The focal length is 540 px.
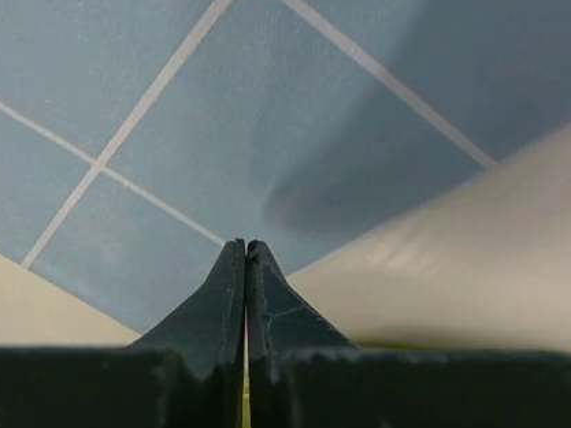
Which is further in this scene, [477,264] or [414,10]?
[477,264]

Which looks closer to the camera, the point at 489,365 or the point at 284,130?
the point at 489,365

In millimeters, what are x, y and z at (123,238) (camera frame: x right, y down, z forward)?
(-57, 9, 186)

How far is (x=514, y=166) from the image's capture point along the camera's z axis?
0.125m

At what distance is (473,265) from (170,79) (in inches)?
3.85

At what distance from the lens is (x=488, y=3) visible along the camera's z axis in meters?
0.096

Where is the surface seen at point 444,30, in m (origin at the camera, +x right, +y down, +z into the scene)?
(0.030, -0.035, 0.102)

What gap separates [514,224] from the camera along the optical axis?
0.456ft

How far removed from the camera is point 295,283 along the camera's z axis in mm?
183

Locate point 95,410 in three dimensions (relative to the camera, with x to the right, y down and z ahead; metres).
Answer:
(-0.011, 0.012, 0.032)

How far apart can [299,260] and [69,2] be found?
0.100 metres

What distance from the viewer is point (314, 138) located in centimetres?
13.0

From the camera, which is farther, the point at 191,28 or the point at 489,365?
the point at 191,28

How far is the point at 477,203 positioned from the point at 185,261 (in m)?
0.100

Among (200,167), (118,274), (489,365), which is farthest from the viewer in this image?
(118,274)

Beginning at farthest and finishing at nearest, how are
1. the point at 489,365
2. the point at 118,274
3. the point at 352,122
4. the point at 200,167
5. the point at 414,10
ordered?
the point at 118,274 > the point at 200,167 > the point at 352,122 > the point at 414,10 > the point at 489,365

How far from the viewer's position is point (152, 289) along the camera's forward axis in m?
0.210

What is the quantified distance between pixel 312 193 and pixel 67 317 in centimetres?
16.5

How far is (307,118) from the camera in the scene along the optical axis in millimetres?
126

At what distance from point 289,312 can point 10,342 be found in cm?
26.8

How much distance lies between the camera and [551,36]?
0.099 meters

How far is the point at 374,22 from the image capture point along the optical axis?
104 millimetres

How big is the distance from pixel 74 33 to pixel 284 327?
0.084 metres
